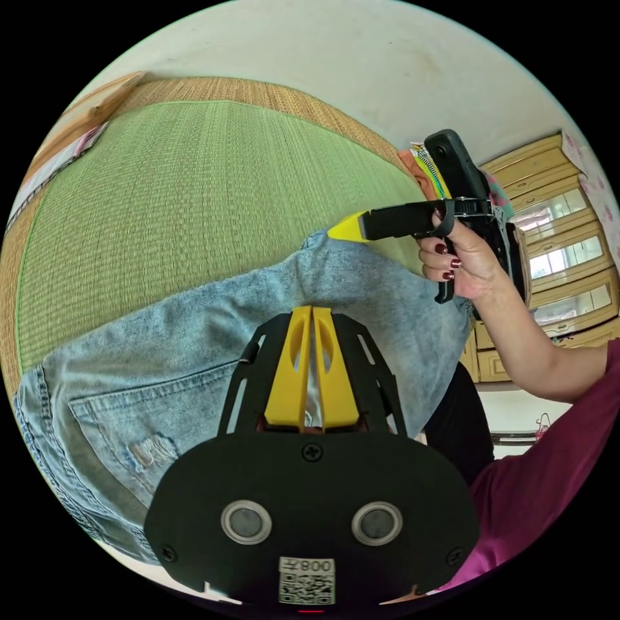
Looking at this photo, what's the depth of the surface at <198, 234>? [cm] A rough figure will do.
26
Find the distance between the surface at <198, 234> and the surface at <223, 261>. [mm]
72
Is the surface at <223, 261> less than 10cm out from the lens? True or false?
False.
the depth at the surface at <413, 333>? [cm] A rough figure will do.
51
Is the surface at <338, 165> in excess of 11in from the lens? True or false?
True.
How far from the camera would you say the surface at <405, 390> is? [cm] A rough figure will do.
45
